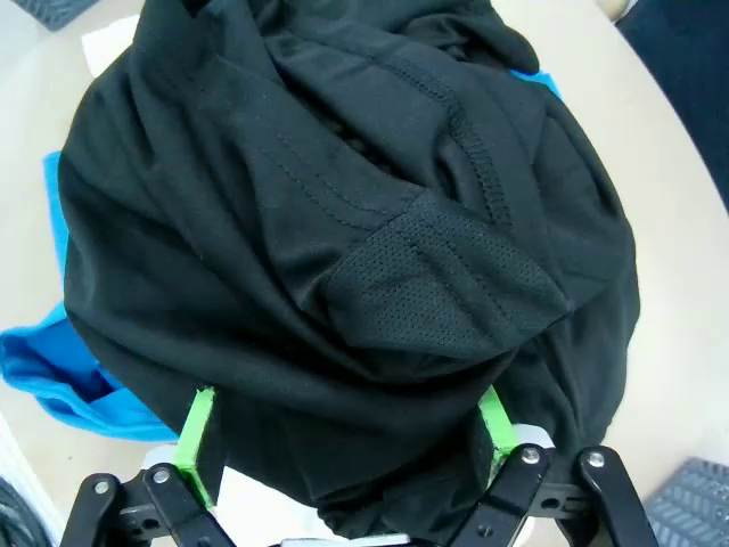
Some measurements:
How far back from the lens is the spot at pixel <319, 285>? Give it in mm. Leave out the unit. 105
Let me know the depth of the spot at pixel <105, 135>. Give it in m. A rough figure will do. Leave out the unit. 0.13
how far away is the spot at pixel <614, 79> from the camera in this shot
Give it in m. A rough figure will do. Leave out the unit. 0.25
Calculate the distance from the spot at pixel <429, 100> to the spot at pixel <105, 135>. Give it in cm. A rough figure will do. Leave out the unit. 12
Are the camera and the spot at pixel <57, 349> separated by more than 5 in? yes
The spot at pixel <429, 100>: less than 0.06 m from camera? no
